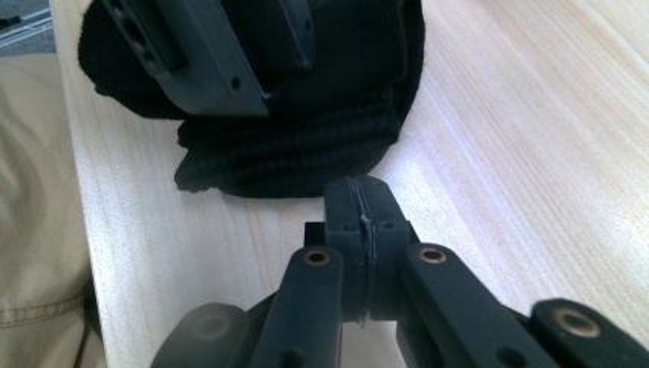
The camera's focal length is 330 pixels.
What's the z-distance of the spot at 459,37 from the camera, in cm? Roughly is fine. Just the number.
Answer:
14
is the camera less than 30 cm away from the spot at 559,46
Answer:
yep
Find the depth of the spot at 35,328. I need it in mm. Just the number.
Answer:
199
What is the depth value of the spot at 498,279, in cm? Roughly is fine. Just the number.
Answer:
11
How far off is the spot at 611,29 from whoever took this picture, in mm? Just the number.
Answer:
142
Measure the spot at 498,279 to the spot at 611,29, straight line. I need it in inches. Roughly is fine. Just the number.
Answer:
5
